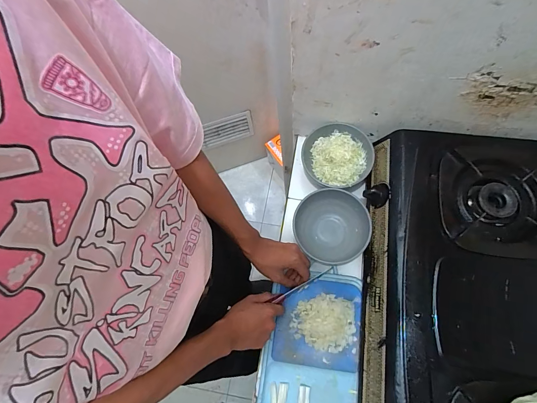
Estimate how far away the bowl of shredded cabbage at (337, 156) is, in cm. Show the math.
Opposite edges: (301, 156), (374, 156)
True size ~ 17.0 cm
Size in pixels = 374 - 301 = 73 px
Focal length ~ 300 px
Distance from the camera = focal length * true size / size in pixels = 300 * 17.0 / 73 = 69.9 cm
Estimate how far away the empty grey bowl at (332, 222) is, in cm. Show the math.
Opposite edges: (292, 227), (371, 227)
True size ~ 17.6 cm
Size in pixels = 371 - 292 = 79 px
Distance from the camera = focal length * true size / size in pixels = 300 * 17.6 / 79 = 66.8 cm
